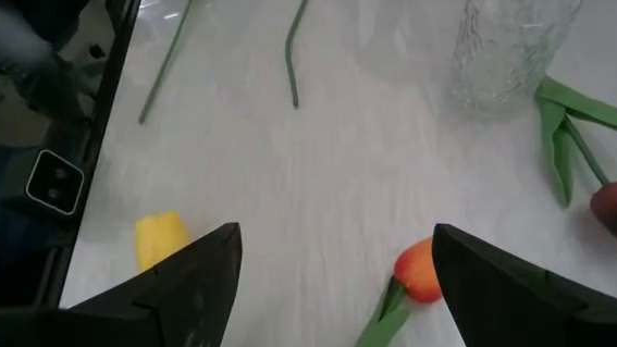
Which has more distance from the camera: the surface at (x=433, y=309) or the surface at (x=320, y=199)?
My answer is the surface at (x=320, y=199).
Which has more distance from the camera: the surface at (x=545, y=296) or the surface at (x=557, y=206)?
My answer is the surface at (x=557, y=206).
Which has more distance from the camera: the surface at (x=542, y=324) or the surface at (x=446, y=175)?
My answer is the surface at (x=446, y=175).
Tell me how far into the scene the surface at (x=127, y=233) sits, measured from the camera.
27.7 cm from the camera.
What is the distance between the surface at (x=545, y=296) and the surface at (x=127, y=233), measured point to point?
Close to 28.5 cm.
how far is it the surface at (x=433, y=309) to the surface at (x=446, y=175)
Roughly 9.5 cm.
